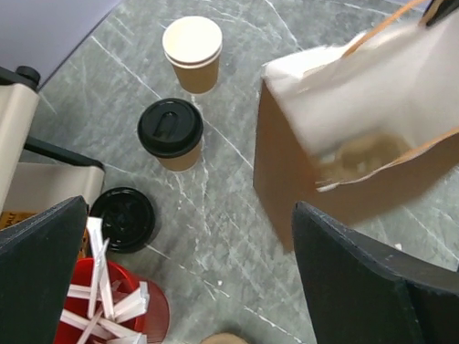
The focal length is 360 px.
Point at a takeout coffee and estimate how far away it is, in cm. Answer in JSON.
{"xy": [171, 133], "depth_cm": 46.4}
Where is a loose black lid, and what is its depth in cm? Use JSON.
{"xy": [122, 217], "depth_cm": 50.7}
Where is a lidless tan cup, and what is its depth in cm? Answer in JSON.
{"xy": [192, 52], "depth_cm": 51.5}
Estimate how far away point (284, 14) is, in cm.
66.6
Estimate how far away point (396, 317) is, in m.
0.068
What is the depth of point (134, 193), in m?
0.512
